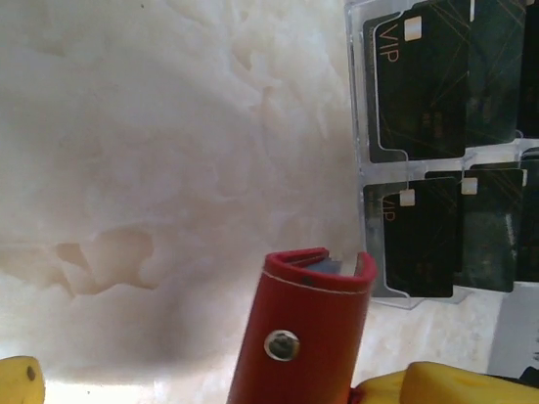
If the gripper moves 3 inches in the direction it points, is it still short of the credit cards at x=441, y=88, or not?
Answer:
yes
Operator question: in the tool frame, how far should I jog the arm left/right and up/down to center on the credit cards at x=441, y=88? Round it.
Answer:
right 13 centimeters, up 5 centimeters
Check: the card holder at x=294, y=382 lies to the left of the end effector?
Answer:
no
